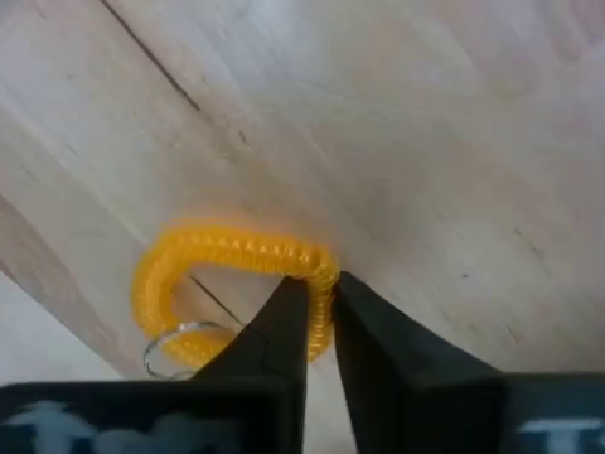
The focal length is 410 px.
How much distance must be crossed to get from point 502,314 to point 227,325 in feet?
0.25

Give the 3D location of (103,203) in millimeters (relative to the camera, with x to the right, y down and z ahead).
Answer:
(-51, -6, 103)

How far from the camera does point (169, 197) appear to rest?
10.1cm

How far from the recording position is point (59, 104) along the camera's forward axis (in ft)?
0.30

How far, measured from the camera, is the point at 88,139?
0.313 feet

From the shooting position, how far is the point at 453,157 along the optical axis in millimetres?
91

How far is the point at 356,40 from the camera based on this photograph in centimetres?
8.2

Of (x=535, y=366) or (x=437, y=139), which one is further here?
(x=535, y=366)

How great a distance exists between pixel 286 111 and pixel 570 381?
0.07 meters

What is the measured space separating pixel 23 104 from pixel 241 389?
9.4 cm

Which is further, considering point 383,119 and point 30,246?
point 30,246

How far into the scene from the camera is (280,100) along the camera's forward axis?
0.09 meters

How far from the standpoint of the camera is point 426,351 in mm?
67

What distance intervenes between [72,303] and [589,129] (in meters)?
0.14

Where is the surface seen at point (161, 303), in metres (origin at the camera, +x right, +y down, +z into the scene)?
(-0.039, 0.021, 0.113)

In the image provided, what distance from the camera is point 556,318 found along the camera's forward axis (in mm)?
107

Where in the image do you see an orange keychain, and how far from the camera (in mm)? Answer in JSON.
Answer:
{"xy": [233, 284], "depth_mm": 113}

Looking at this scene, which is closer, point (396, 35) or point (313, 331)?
point (396, 35)
